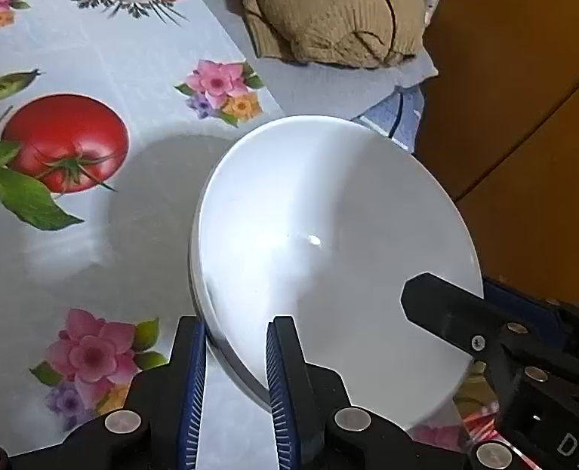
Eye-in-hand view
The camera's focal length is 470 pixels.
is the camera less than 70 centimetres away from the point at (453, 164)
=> No.
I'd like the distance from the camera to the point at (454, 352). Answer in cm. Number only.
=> 16.3
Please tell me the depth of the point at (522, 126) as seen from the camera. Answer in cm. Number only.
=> 78.2
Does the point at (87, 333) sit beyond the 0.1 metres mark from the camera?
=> Yes.
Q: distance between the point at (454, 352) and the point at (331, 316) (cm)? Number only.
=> 5.4
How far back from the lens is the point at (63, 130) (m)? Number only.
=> 0.219
